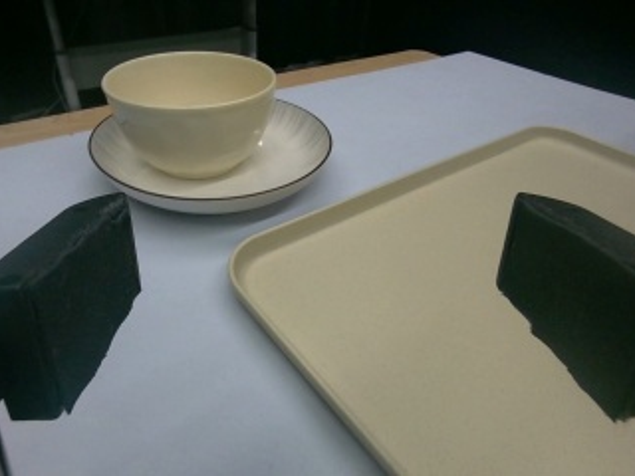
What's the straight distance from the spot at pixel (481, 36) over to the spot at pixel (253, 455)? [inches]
Straight line: 46.4 in.
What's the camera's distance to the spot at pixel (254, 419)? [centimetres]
About 18.6 cm from the camera.
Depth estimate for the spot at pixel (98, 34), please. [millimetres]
The spot at pixel (98, 34) sits about 1684 mm away.
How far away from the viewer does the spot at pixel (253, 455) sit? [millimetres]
Its depth is about 174 mm.
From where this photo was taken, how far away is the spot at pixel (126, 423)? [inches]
Approximately 7.0 in.
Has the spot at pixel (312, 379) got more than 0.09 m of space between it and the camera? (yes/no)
yes
